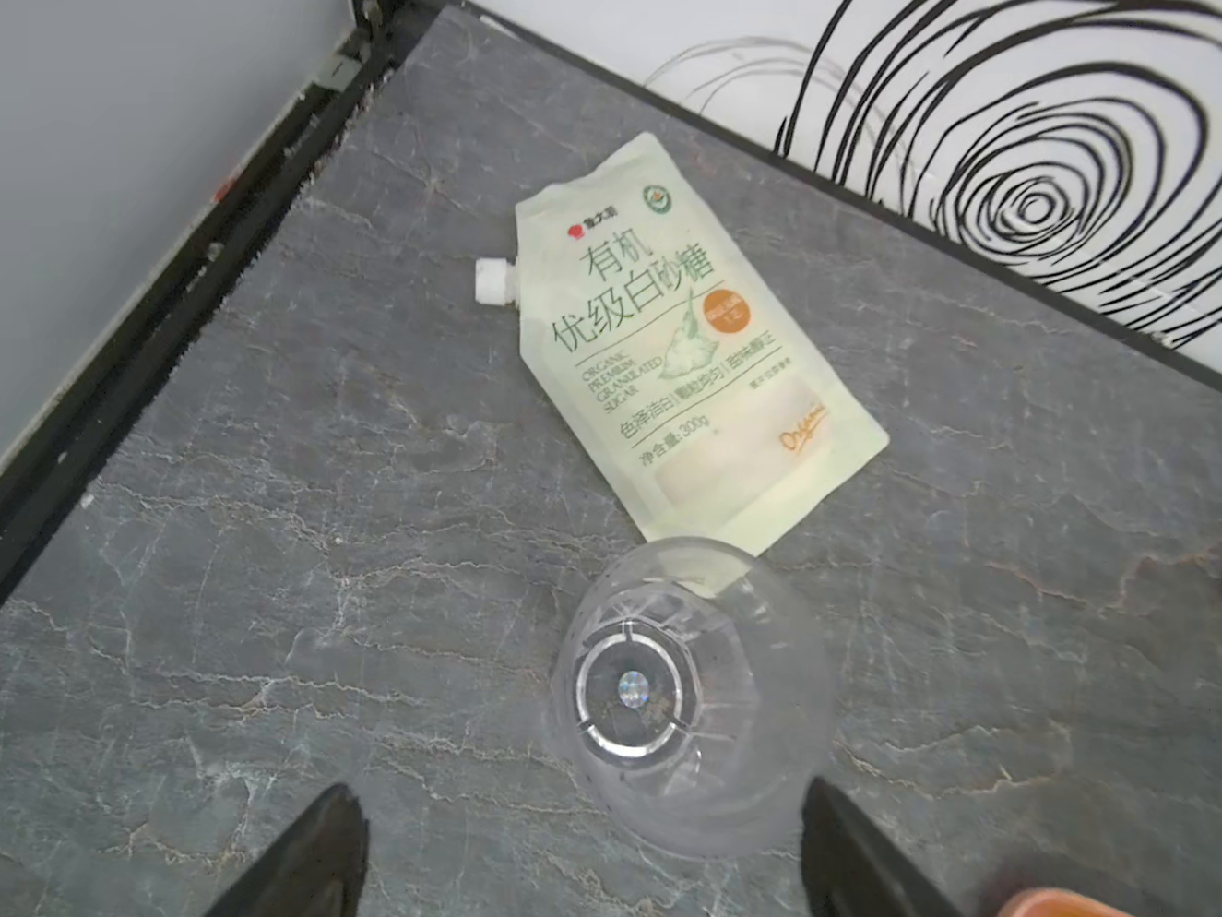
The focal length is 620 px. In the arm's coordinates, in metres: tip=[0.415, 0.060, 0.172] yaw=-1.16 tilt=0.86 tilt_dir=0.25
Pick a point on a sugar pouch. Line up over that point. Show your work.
Sugar pouch: at (693, 355)
Where the gripper would land: (500, 758)
Offset right in the picture: about 0.087 m
Offset up in the picture: about 0.172 m
Picture right, in the arm's axes = (cos(yaw), sin(yaw)) = (cos(-1.16), sin(-1.16)) = (0.399, -0.917)
Picture up, in the arm's axes = (-sin(yaw), cos(yaw)) = (0.917, 0.399)
Move = offset right * picture right + offset up * picture up = 0.087 * (0.399, -0.917) + 0.172 * (0.917, 0.399) = (0.192, -0.011) m
New position = tip + move = (0.415, 0.060) + (0.192, -0.011) = (0.607, 0.049) m
Length of the move = sqrt(0.192^2 + (-0.011)^2) = 0.192 m
Lined up before moving (within 0.02 m)? 0.192 >= 0.02, so no
